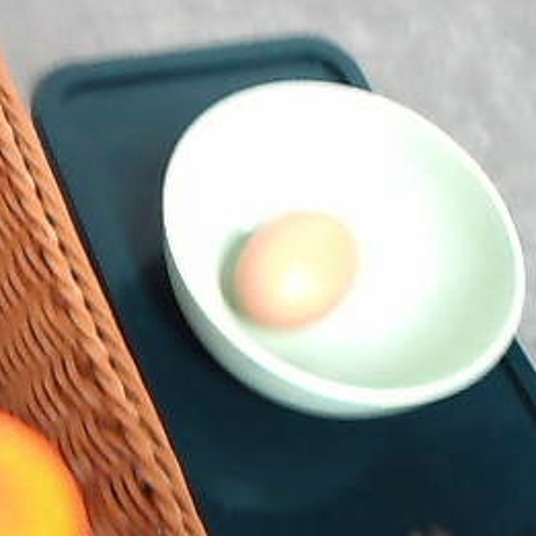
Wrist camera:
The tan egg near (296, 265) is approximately 5 centimeters in width.
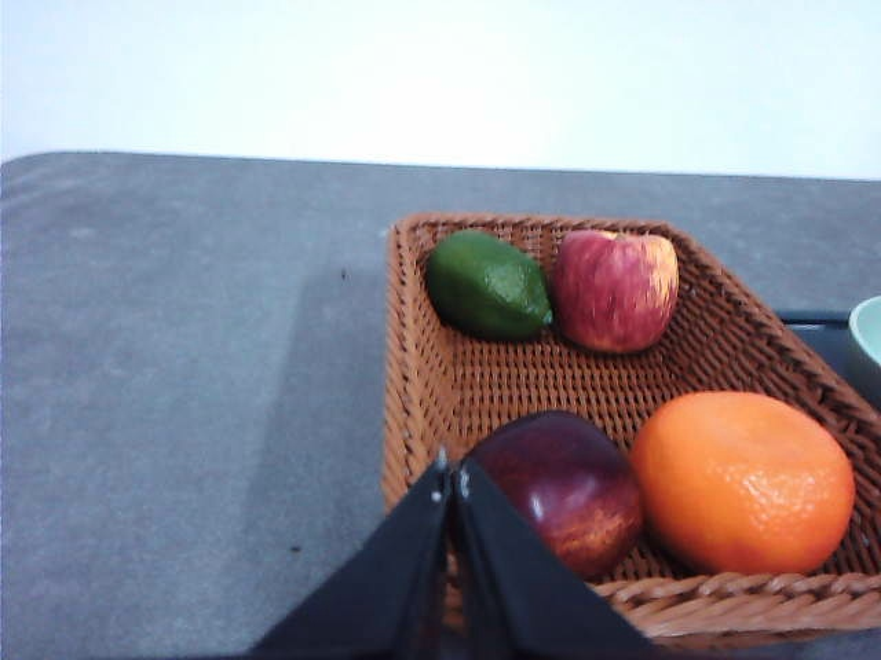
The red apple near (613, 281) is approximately 7 centimeters in width.
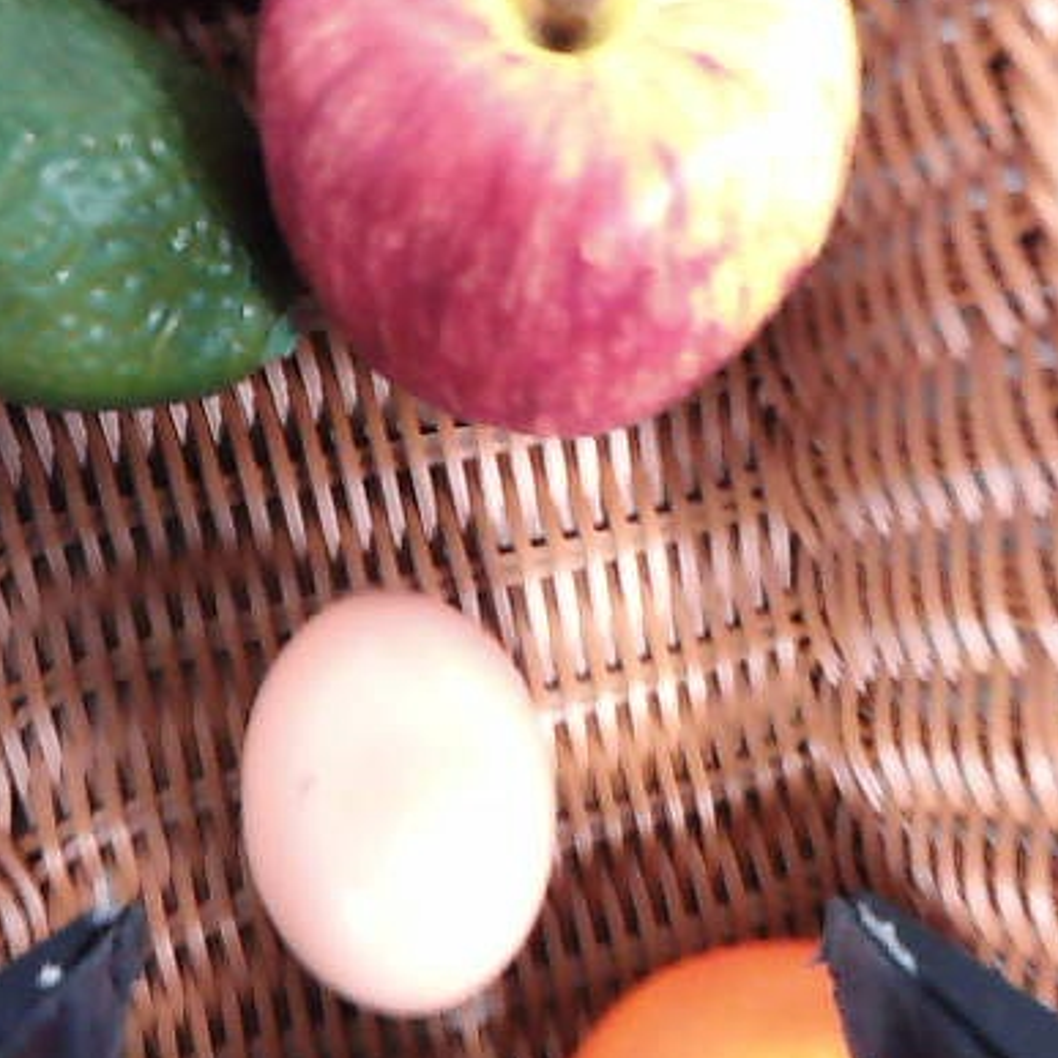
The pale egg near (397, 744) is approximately 4 centimeters in width.
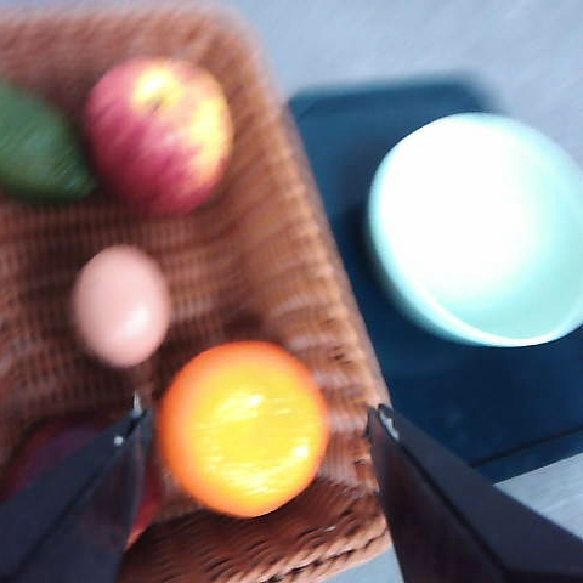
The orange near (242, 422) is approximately 8 centimeters in width.
